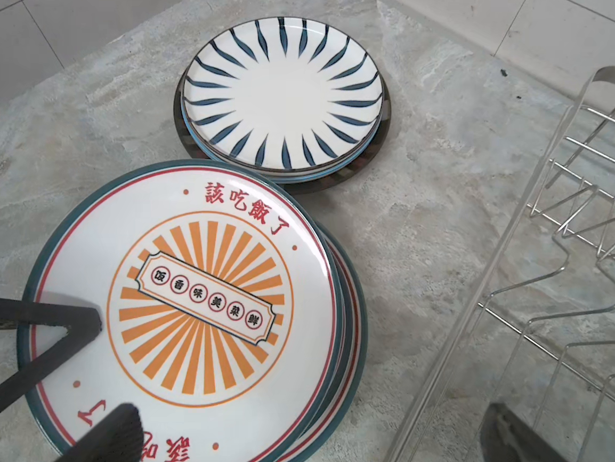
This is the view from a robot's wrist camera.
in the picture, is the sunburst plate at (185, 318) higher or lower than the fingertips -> In the picture, the sunburst plate at (185, 318) appears higher than the fingertips.
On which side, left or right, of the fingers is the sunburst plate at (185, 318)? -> The side of the gripper that the sunburst plate at (185, 318) is on is the left.
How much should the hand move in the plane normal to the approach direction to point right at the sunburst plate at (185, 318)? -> The sideways and vertical offset from the gripper's axis to the sunburst plate at (185, 318) is 6.8 centimeters to the left and 6.1 centimeters down.
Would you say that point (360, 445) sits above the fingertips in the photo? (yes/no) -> No.
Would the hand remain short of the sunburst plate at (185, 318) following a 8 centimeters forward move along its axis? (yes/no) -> Yes.
